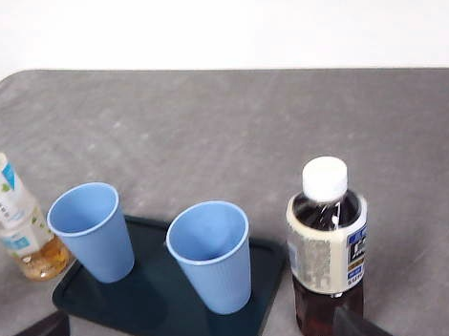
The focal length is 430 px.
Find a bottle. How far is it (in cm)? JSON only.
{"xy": [326, 215], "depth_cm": 31.4}
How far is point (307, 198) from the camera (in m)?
0.323
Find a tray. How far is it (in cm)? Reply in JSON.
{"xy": [154, 305], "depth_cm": 49.8}
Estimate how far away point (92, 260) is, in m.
0.496
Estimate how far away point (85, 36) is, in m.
0.889
